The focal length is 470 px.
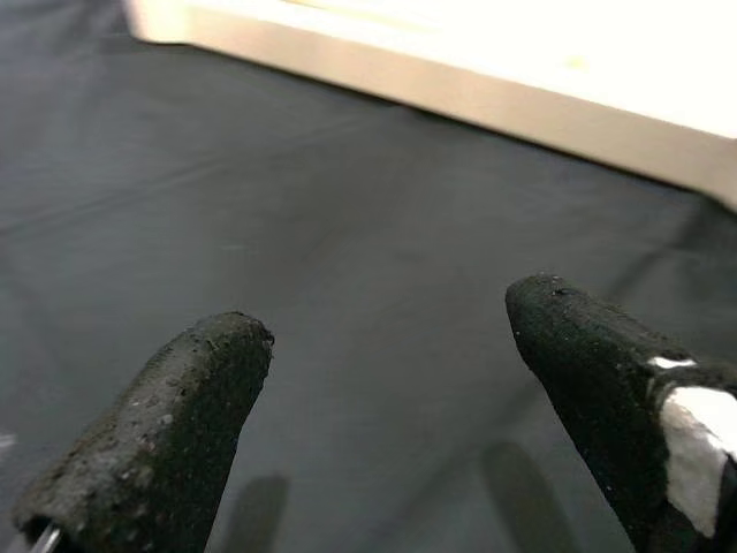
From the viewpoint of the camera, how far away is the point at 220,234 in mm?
230

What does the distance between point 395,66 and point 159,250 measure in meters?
0.232

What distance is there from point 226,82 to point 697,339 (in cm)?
35.0

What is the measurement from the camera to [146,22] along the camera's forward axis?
42.7cm

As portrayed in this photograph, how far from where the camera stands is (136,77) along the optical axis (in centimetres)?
36.0

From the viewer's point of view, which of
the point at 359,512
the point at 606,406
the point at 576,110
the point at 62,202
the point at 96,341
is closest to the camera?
the point at 606,406

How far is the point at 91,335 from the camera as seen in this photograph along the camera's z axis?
180 mm

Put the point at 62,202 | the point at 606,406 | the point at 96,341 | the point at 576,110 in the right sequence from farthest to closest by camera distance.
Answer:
the point at 576,110 → the point at 62,202 → the point at 96,341 → the point at 606,406

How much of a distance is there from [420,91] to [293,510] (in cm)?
30.7

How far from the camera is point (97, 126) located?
0.976 feet

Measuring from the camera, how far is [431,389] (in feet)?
0.566

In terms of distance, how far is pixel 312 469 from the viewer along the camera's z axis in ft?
0.492

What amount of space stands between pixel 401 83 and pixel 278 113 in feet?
0.324

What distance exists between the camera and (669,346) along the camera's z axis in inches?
2.65

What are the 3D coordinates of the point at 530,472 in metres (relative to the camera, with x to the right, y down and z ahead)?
(0.052, 0.065, 0.153)

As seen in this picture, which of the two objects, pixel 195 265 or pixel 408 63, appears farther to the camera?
pixel 408 63

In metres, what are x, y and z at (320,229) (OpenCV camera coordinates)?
(-0.026, -0.023, 0.238)

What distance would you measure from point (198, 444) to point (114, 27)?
0.492m

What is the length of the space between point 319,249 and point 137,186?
11.2 centimetres

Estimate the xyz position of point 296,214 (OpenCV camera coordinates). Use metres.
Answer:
(-0.039, -0.032, 0.246)

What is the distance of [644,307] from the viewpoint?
0.677 ft

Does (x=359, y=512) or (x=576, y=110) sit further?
(x=576, y=110)
